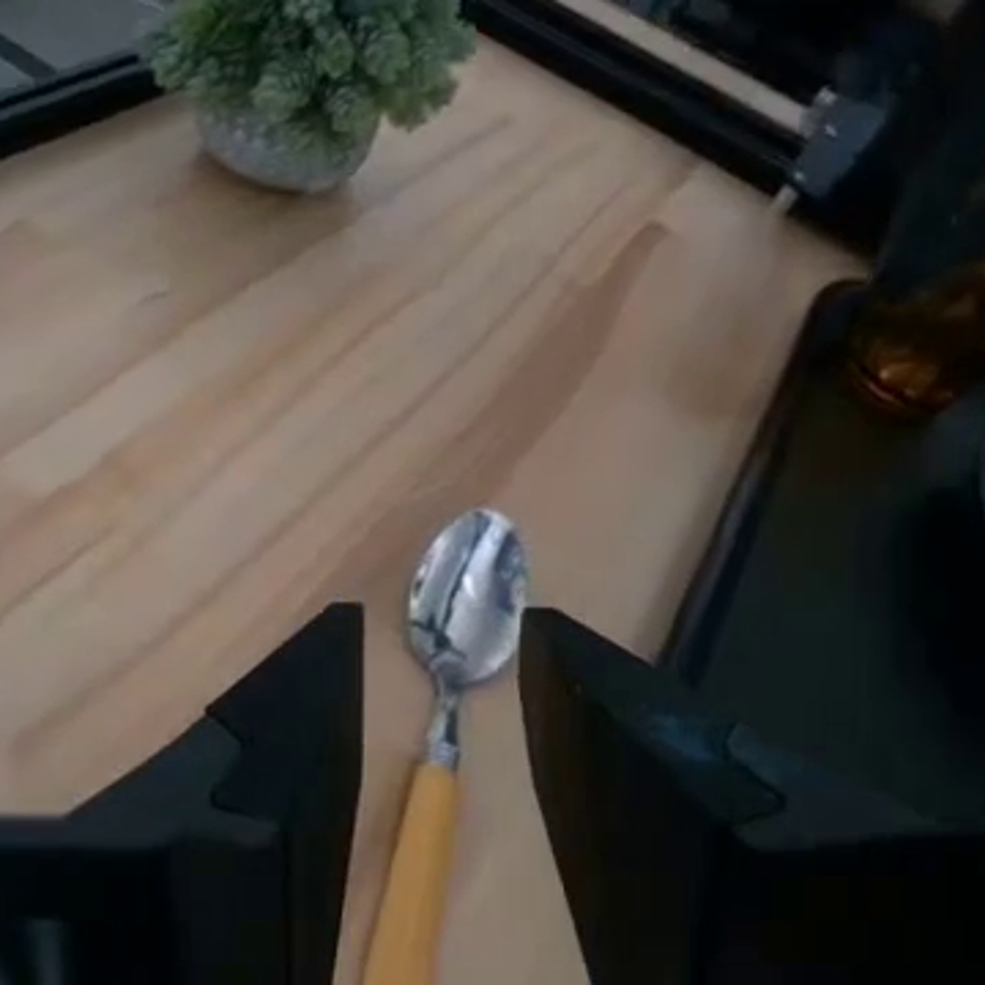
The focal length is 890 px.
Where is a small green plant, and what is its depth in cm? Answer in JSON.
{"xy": [321, 64], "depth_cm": 36.2}
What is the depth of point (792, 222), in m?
0.60
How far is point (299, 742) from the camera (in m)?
0.07
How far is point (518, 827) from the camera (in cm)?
27.8
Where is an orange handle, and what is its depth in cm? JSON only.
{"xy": [411, 904], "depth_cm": 24.9}
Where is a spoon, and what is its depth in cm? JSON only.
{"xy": [466, 589], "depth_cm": 30.5}
